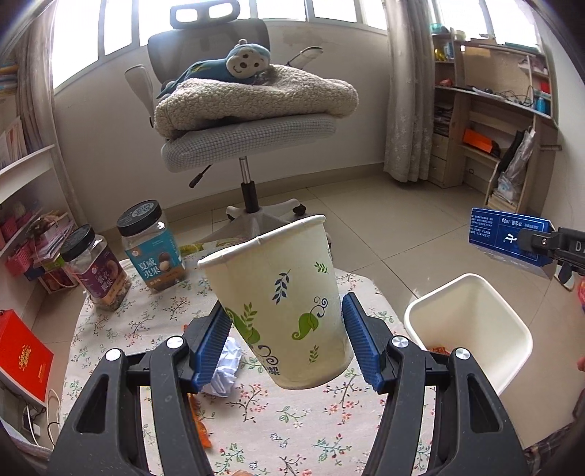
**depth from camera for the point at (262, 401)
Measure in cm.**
Close to 23.0 centimetres.

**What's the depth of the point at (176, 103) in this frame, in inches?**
It's about 14.8 inches away.

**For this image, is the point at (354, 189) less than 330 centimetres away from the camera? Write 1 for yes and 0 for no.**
1

